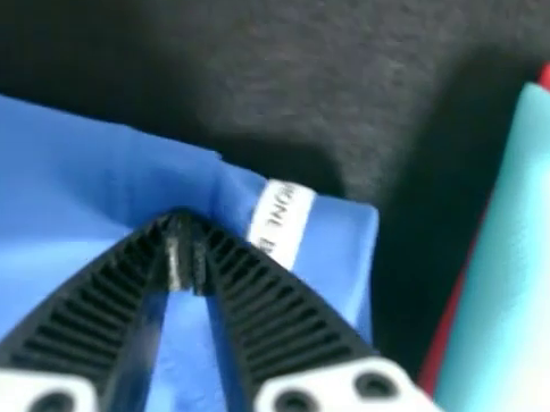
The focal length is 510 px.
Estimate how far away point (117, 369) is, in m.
0.08
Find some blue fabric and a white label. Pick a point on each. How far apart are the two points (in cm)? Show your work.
Blue fabric: pixel (0, 208), depth ≈ 12.9 cm
White label: pixel (277, 220), depth ≈ 12.3 cm
Gap in the image plane ≈ 6.8 cm
Depth gap = 12.9 - 12.3 = 0.6 cm
Straight-line distance = √(gap in the image plane² + depth gap²) = √(6.8² + 0.6²) = 6.8 cm
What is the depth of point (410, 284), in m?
0.14
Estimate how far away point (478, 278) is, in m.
0.12
